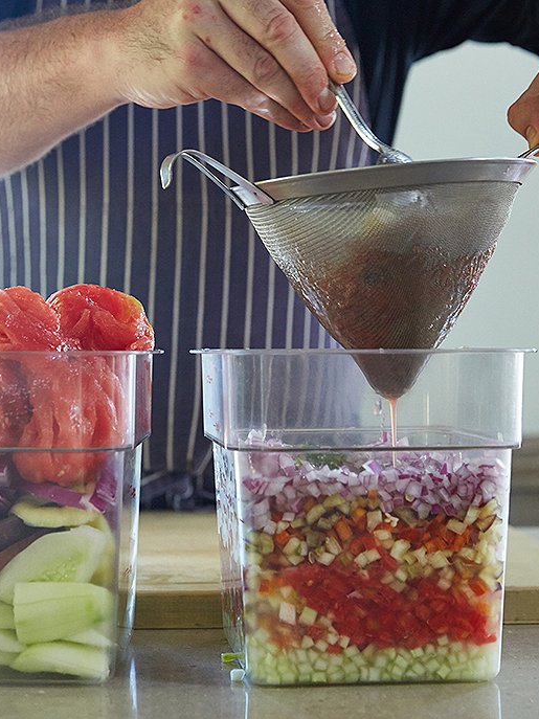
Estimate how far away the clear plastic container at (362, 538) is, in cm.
63.1
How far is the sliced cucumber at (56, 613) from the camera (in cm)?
61.9
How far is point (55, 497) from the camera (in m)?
0.603
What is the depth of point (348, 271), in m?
0.741
